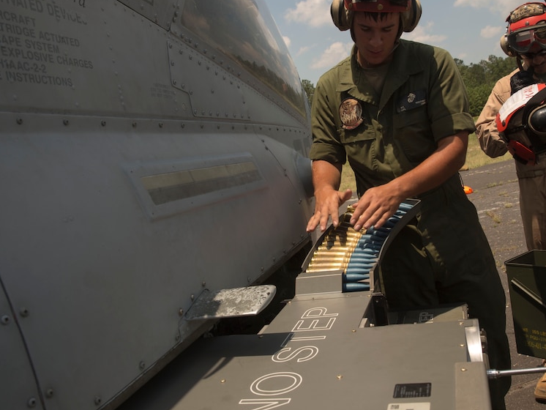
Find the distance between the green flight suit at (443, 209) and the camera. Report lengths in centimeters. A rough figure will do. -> Roughly 187cm from the viewpoint.
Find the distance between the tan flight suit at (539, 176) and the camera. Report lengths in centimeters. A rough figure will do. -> Roughly 251cm from the viewpoint.
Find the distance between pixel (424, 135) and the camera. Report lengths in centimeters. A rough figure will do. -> Roughly 185cm from the viewpoint.
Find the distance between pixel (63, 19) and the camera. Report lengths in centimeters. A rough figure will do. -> Roughly 129cm from the viewpoint.
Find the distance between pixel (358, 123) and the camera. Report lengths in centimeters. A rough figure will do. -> Roughly 189cm from the viewpoint.
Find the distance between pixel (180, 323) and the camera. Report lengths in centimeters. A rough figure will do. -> Roughly 128cm from the viewpoint.
